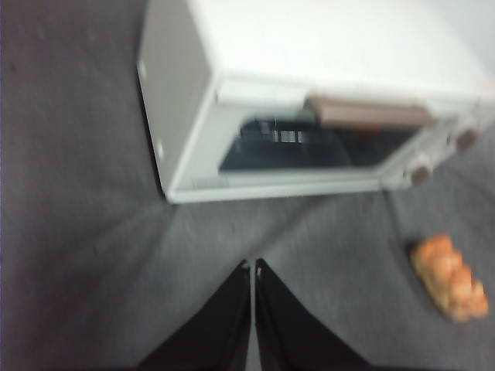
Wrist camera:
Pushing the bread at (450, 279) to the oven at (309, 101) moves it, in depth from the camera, closer
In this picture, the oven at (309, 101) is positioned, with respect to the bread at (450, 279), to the left.
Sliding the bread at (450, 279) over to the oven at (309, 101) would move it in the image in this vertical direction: up.
